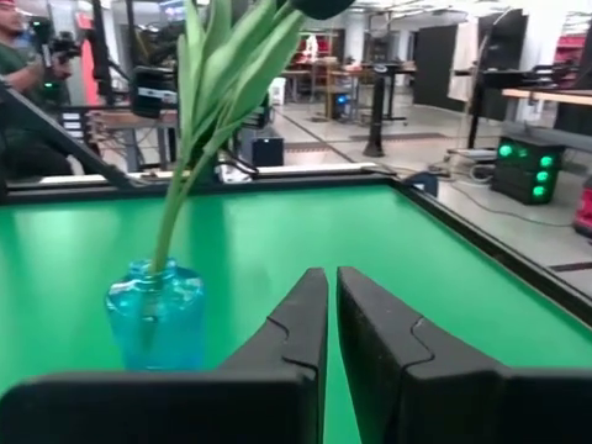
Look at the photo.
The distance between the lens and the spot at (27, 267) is 0.485 meters.
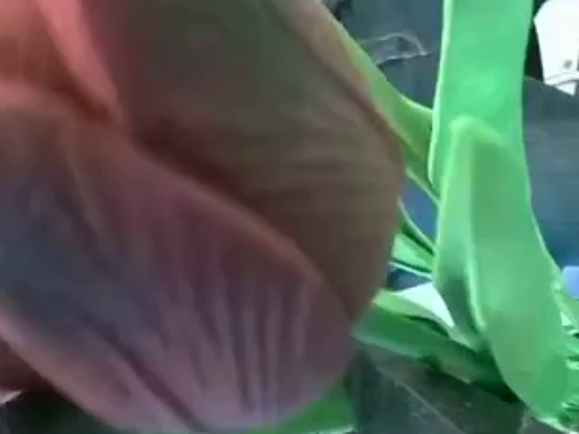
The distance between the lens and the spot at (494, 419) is 0.075 meters.
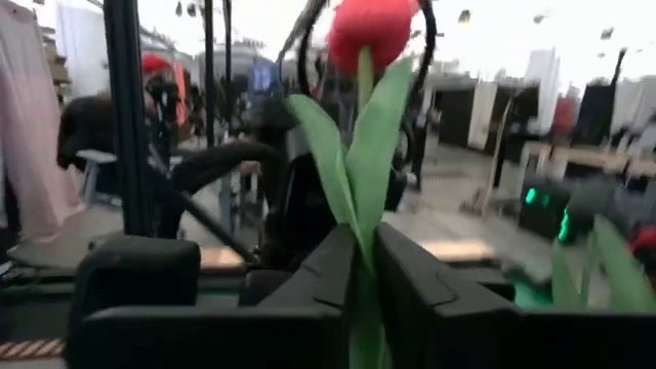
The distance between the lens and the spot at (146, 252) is 0.123 meters.
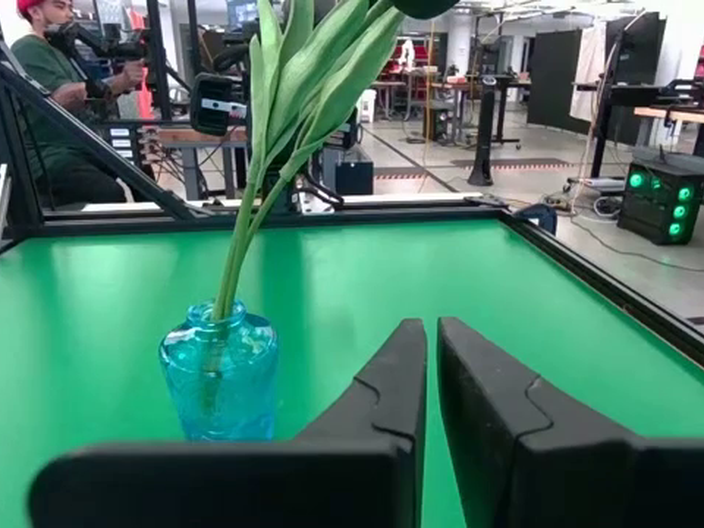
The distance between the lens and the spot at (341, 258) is 0.641 meters.
